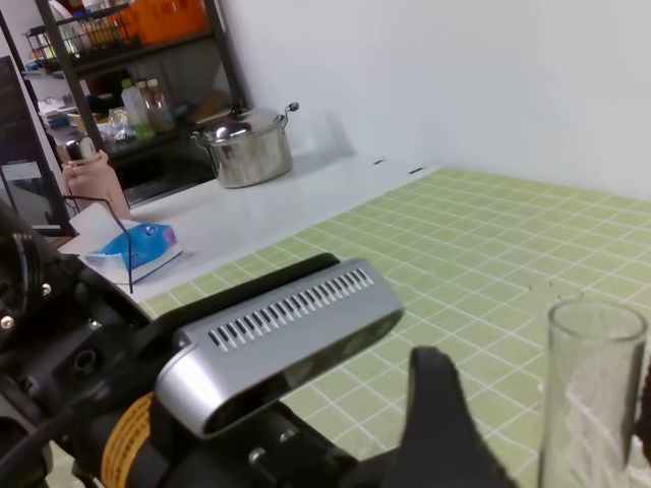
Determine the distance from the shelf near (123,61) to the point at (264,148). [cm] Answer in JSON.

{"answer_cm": 69.9}

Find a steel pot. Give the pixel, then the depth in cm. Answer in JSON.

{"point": [246, 147], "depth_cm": 144.8}

